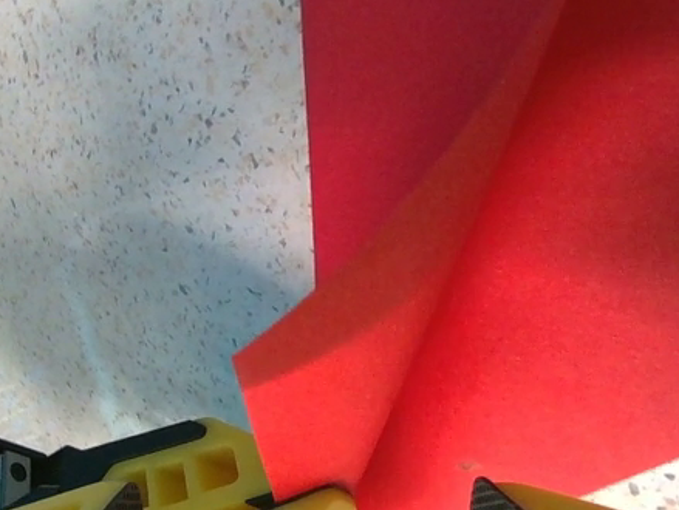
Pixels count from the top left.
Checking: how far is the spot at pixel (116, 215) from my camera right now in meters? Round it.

0.23

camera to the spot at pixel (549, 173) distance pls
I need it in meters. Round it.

0.12

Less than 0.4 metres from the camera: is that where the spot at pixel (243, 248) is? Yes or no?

Yes.

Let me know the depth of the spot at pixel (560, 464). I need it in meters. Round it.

0.14

